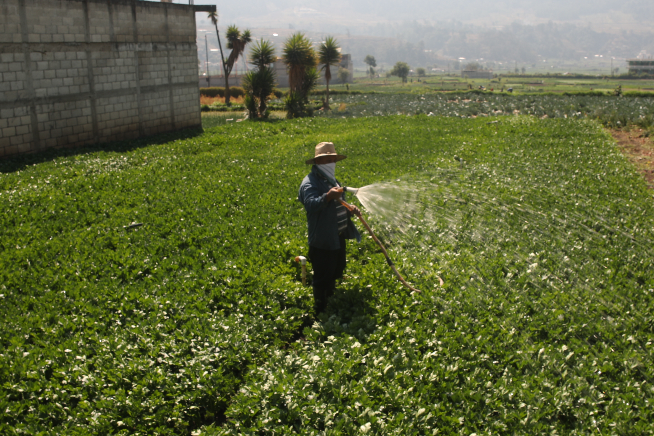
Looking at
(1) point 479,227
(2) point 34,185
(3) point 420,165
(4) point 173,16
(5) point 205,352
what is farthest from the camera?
(4) point 173,16

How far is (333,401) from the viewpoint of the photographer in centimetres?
573

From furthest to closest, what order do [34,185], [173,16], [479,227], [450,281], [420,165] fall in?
[173,16], [420,165], [34,185], [479,227], [450,281]

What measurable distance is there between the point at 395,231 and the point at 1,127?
1483 cm

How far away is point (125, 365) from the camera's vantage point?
619 centimetres

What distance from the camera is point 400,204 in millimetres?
12966

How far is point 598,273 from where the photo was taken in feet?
29.3

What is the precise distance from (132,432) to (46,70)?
18.8m

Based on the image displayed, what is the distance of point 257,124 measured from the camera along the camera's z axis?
98.5 feet

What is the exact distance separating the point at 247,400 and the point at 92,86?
20369mm

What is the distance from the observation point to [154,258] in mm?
9427

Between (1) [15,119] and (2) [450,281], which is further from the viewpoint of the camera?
(1) [15,119]

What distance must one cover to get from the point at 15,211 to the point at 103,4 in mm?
14495

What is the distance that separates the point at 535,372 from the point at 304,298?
11.3ft

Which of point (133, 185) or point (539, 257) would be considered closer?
point (539, 257)

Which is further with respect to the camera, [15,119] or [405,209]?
[15,119]

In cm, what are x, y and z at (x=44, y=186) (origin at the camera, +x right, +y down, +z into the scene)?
(-717, -81, 1428)

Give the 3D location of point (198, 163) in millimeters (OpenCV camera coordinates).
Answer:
(-4134, -1766, 18057)

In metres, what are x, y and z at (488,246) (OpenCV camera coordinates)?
(2.95, 0.52, 10.09)

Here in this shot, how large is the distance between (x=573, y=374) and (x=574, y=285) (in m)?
2.72

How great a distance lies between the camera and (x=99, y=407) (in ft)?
18.1

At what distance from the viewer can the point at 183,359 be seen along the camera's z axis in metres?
6.44

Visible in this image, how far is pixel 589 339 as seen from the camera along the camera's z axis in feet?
23.1
